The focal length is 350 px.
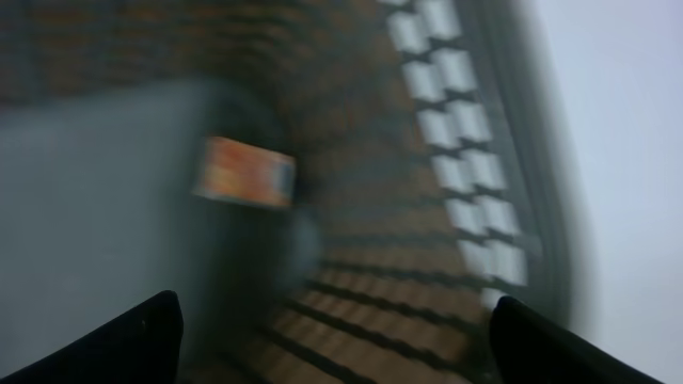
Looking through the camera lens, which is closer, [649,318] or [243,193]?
[243,193]

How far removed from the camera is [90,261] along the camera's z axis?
0.26 meters

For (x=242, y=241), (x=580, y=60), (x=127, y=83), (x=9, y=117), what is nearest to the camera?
(x=9, y=117)

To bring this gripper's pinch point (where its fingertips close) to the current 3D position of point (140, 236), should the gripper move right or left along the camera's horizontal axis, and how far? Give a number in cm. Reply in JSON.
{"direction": "left", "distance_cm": 16.3}

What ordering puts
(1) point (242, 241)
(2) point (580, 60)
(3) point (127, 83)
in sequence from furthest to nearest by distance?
(2) point (580, 60), (1) point (242, 241), (3) point (127, 83)

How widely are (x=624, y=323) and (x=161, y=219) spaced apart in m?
0.55

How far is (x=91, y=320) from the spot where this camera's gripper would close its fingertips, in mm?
249

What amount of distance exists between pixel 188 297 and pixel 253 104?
183mm

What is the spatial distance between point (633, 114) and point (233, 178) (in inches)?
18.15

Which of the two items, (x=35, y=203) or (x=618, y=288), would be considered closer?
(x=35, y=203)

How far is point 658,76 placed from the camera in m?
0.38

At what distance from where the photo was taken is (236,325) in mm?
310

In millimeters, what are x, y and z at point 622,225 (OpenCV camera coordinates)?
(350, 42, 431)

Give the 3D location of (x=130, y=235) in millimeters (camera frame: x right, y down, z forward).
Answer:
(-169, 34, 273)

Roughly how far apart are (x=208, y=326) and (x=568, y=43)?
0.50 metres

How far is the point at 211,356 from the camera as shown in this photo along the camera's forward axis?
29.2 cm

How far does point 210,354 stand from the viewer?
0.954 ft

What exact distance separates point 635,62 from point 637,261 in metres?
0.24

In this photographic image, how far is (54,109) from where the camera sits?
0.25 metres

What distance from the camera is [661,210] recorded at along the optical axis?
0.42 m

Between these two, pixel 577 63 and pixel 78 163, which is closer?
pixel 78 163

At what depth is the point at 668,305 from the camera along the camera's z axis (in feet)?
1.41

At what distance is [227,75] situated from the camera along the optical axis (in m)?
0.31

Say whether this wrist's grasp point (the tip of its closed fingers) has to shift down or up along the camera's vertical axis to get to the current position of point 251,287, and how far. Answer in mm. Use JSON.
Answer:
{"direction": "down", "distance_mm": 55}

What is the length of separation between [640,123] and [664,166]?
0.199ft

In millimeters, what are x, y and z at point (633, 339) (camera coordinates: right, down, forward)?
(367, 187, 435)

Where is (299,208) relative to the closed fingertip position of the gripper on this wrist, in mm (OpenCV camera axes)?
(-44, -17, 257)
